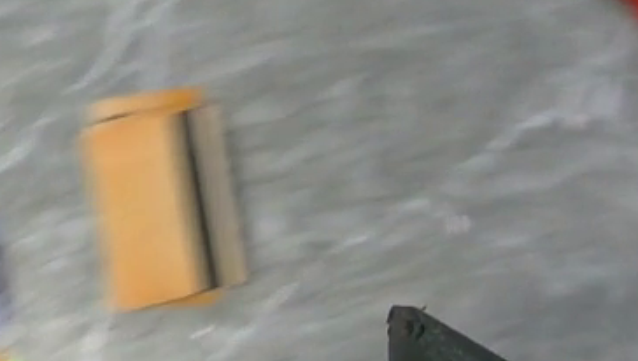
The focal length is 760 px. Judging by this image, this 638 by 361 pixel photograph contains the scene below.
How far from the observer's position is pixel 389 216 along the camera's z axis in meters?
0.370

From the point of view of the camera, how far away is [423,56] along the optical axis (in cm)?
38.7

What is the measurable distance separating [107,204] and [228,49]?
0.326 feet

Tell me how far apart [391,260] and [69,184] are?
16.0 centimetres

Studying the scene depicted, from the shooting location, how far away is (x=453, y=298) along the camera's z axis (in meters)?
0.363

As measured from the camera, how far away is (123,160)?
0.349m

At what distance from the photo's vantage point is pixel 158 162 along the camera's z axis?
13.75 inches

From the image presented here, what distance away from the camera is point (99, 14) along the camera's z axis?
383 millimetres

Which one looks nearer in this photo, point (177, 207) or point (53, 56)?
point (177, 207)

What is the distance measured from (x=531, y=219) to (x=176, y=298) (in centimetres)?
16.9

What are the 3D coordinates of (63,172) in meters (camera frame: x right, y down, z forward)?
(-0.127, -0.004, 0.364)

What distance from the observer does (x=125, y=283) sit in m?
0.339

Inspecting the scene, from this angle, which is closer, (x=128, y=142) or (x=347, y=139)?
(x=128, y=142)

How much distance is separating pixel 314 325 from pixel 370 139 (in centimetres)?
9.3

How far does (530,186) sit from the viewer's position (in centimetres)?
37.7

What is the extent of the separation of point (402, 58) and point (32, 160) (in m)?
0.189

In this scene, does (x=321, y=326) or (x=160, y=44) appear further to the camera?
(x=160, y=44)

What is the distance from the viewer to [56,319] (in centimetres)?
34.9

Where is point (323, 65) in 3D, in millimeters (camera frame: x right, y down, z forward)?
(0, -56, 384)

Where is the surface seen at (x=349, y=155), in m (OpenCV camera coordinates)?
(0.013, -0.012, 0.375)

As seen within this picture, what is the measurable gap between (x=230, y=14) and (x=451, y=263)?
162 mm
